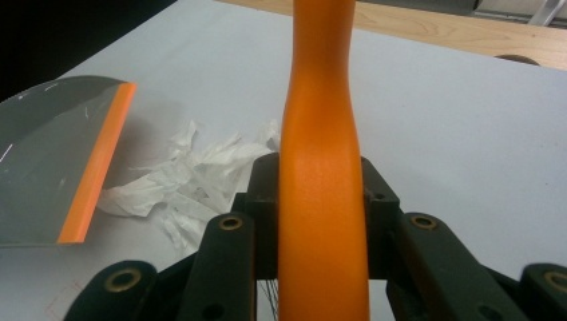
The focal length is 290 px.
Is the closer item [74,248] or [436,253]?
[436,253]

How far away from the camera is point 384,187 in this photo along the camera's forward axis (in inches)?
3.27

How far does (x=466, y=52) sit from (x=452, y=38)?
5.8 centimetres

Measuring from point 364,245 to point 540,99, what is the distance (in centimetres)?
26.4

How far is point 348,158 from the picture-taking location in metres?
0.082

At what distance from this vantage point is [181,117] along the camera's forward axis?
1.089 ft

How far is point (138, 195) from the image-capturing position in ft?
0.822

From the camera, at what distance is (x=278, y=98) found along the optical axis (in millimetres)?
315

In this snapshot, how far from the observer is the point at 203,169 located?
0.211m

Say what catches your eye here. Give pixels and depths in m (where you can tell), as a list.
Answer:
- scraps (187, 181): 0.210 m
- handle (321, 194): 0.077 m
- lip (100, 161)

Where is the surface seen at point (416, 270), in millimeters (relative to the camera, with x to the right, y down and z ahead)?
(28, 23, 60)

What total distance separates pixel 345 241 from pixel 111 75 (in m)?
0.467

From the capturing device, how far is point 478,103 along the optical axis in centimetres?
25.1

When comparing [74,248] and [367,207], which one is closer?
[367,207]

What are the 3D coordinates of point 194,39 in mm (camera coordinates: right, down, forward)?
(-134, -183, 439)

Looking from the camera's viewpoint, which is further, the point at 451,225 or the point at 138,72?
the point at 138,72

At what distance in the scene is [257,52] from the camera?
0.379 m

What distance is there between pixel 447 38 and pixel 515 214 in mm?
237
